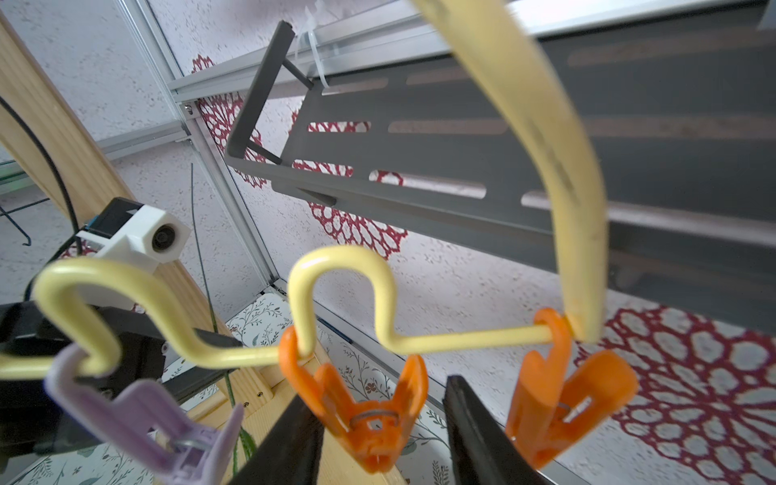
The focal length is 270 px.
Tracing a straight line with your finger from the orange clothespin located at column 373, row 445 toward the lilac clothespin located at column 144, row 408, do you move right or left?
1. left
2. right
1.
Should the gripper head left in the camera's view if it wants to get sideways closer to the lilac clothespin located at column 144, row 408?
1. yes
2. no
1.
